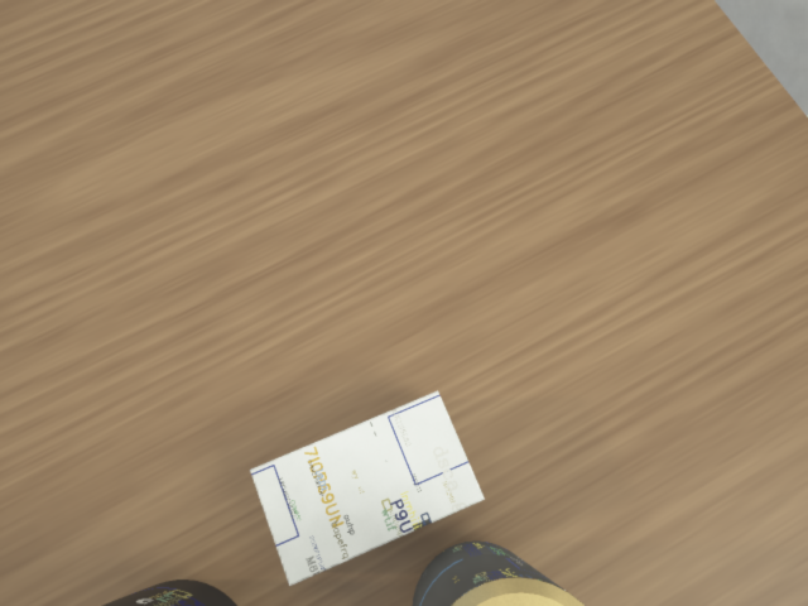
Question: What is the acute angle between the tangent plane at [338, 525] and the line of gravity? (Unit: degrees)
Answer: 90

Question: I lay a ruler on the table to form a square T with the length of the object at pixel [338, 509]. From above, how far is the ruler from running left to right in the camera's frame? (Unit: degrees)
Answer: 66

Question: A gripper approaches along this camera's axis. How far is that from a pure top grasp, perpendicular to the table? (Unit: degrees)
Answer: 15

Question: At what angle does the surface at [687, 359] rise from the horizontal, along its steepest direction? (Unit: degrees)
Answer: 0

